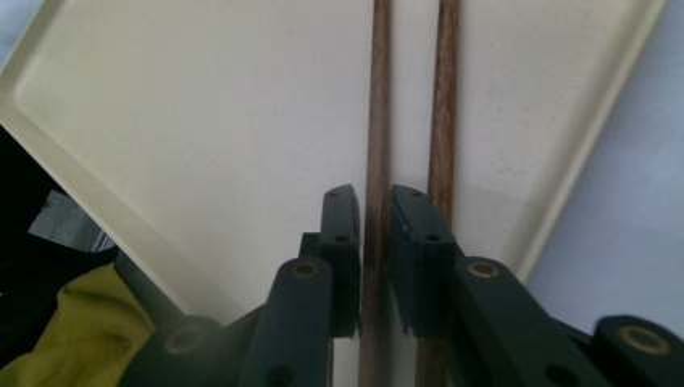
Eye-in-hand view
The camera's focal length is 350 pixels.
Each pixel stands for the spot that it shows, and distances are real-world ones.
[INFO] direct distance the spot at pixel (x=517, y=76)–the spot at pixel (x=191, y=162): 143 millimeters
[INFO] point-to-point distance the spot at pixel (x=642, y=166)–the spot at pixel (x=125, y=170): 224 millimeters
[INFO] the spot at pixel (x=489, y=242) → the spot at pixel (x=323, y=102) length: 83 millimeters
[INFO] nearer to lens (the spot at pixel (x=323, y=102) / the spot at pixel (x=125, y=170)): The spot at pixel (x=323, y=102)
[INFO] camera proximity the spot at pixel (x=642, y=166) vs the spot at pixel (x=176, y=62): The spot at pixel (x=642, y=166)
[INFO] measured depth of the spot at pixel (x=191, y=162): 170 millimeters
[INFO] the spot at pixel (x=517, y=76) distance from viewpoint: 111 millimeters
